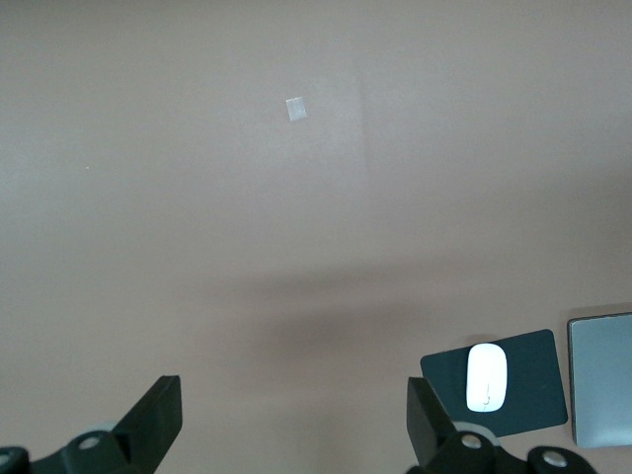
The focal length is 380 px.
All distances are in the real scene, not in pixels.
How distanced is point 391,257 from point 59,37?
580 mm

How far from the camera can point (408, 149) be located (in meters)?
0.55

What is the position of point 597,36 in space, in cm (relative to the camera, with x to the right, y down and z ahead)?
(37.8, -27.8, 51.6)

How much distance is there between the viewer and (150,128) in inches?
22.16

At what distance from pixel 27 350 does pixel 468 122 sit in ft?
2.56

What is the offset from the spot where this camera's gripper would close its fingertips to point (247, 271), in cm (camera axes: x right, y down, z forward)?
(-10.0, -1.7, 42.4)

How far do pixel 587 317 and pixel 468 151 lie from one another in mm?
310

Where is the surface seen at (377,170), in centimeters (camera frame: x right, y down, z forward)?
(8.5, -10.3, 55.7)

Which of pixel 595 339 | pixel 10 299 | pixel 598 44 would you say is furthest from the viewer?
pixel 10 299

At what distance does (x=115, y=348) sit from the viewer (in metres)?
0.62

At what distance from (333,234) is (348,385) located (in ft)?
0.80

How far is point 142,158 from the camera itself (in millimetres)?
570

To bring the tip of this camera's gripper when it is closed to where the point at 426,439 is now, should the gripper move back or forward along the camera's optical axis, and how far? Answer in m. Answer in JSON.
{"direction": "back", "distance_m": 0.041}

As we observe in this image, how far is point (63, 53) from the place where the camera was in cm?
55.2

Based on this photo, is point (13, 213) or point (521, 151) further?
point (13, 213)

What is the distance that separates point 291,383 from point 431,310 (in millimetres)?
249

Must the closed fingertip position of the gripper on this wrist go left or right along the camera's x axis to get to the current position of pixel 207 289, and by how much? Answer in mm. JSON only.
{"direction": "left", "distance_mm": 163}

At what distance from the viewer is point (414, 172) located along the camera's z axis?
55.5 cm

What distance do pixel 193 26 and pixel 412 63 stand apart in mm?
314

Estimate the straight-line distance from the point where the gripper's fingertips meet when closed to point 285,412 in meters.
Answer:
0.51

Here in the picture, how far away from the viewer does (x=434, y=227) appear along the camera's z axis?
0.57 meters

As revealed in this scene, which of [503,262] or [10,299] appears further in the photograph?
[10,299]

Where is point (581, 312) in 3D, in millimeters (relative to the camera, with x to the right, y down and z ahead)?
(396, 108, 573)

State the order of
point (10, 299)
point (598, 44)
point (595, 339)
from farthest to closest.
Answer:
point (10, 299) > point (595, 339) > point (598, 44)

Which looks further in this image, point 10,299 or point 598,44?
point 10,299

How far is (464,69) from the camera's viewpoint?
1.742 feet

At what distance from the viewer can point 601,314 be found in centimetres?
57.2
